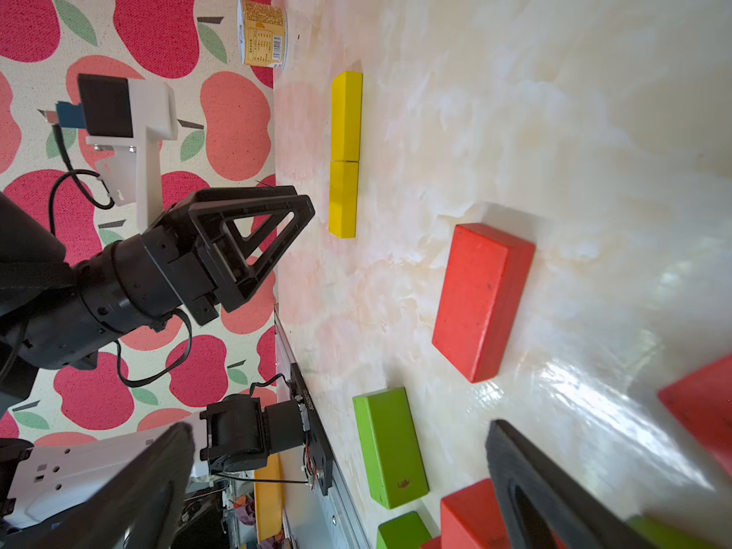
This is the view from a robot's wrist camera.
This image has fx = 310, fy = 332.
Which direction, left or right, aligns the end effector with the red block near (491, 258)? Right for the red block near (491, 258).
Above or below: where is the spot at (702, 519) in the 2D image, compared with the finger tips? In the 2D image, the spot at (702, 519) is below the finger tips.
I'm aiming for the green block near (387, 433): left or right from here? Right!
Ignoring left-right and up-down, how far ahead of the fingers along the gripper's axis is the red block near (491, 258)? The red block near (491, 258): 46 millimeters.
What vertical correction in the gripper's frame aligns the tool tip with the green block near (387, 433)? Move 91 millimeters down.
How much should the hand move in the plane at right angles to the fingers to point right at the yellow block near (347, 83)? Roughly 7 millimeters right and 99 millimeters up.
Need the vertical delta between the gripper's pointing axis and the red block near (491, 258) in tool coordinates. Jog 37 millimeters up.
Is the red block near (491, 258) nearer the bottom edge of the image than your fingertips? No.
